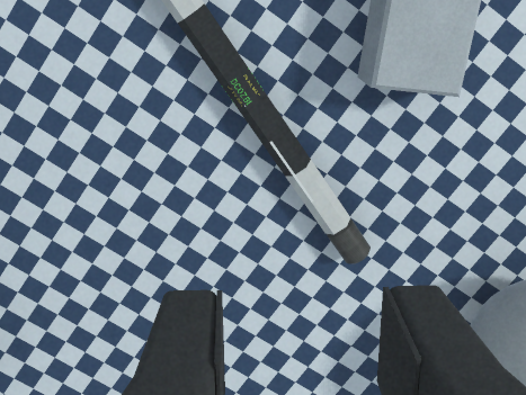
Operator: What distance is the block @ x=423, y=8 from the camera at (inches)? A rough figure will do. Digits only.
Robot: 8
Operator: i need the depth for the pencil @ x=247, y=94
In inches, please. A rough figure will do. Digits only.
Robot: 8
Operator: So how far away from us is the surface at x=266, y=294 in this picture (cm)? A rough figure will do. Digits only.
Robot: 24
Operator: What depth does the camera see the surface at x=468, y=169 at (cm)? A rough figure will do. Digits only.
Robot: 23
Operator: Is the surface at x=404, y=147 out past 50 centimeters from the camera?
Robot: No
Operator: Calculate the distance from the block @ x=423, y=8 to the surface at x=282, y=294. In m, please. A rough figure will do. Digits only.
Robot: 0.11
